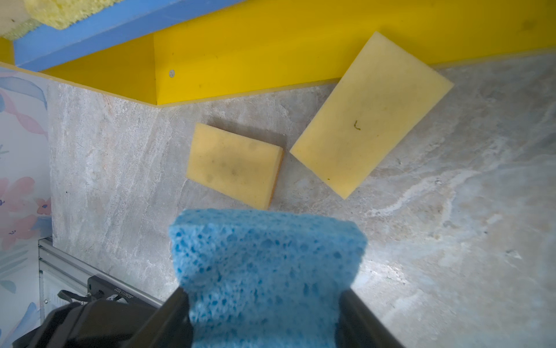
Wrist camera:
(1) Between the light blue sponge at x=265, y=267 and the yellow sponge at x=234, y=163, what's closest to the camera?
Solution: light blue sponge
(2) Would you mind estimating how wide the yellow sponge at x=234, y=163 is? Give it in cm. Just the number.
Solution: 6.8
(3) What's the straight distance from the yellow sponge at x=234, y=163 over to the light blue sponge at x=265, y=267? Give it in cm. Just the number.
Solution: 16.0
